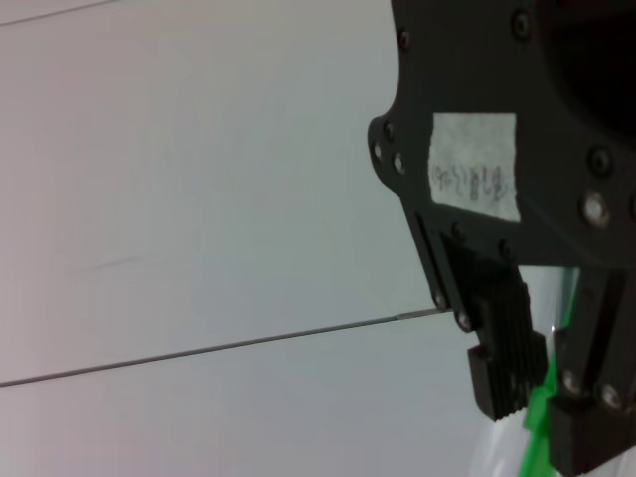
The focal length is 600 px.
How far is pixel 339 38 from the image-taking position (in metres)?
0.547

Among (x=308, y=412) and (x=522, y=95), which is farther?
(x=308, y=412)

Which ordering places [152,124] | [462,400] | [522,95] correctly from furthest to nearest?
[152,124], [462,400], [522,95]

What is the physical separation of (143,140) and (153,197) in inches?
2.22

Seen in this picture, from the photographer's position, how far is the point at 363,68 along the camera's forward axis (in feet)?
1.758

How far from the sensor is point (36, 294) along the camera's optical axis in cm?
53.1

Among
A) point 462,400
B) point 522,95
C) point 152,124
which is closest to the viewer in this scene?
point 522,95

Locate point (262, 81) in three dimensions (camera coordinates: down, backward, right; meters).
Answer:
(-0.144, -0.548, -0.044)

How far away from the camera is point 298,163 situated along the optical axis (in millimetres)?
523

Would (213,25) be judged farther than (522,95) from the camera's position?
Yes

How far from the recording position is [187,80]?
1.839 ft

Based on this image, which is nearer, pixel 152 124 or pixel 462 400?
pixel 462 400

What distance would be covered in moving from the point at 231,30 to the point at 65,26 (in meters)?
0.172

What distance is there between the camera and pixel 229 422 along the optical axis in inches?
18.88

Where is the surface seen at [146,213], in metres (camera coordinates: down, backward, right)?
(-0.025, -0.534, -0.145)

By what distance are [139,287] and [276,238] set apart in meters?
0.125

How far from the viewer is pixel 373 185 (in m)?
0.507

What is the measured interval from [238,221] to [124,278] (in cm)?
10.9

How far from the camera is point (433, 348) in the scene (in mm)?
467

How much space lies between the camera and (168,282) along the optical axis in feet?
1.688

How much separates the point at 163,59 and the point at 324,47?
0.500 ft

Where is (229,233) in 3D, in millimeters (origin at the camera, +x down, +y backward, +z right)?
(-7, -517, -70)

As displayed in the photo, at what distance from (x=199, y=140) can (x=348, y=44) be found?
6.25 inches
